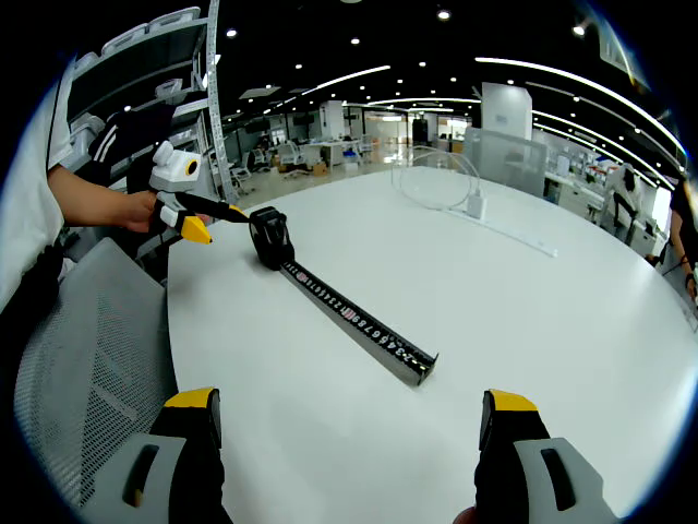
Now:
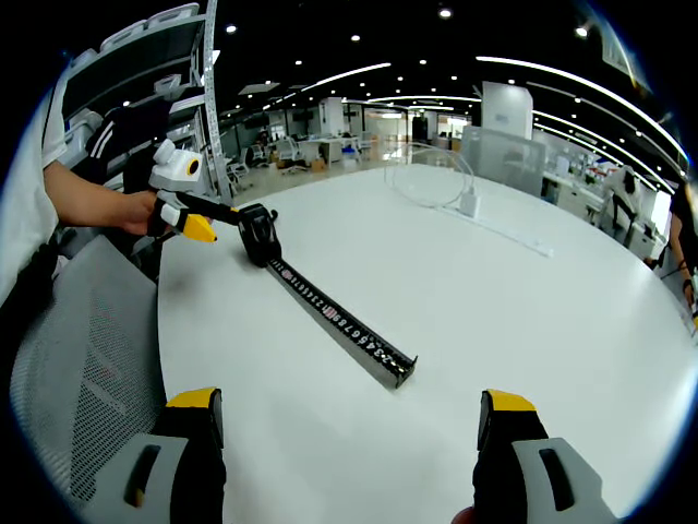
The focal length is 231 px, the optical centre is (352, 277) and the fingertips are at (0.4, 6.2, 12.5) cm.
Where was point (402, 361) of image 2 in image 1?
[423, 359]
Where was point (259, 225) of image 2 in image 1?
[272, 228]
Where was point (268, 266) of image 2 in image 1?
[282, 269]
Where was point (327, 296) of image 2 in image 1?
[345, 298]
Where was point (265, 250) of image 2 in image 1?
[278, 253]
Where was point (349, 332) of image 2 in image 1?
[369, 332]
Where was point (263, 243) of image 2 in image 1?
[276, 246]
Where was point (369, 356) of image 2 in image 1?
[390, 355]
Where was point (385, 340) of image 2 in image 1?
[406, 339]
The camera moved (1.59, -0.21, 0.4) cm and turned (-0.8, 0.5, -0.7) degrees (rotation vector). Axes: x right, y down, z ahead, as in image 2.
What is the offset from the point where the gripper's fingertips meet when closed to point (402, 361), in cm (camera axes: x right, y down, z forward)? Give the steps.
Same point in image 1: (423, 359)
Lens distortion: too large to triangulate
Depth by eye ≈ 17.9 cm
Right of the camera ≈ 4.1 cm
Down from the camera ≈ 6.9 cm
Offset = (right, down, depth) − fingertips = (4.1, 6.9, 17.9) − (0.4, 6.2, 12.5) = (3.7, 0.7, 5.4) cm
Between the fingers? no
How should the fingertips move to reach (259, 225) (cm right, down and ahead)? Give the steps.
Same point in image 1: (272, 228)
Lens distortion: too large to triangulate
Depth by eye ≈ 30.7 cm
Right of the camera ≈ -13.5 cm
Down from the camera ≈ -7.5 cm
Offset = (right, down, depth) − fingertips = (-13.5, -7.5, 30.7) − (0.4, 6.2, 12.5) = (-13.9, -13.7, 18.2) cm
Between the fingers? no
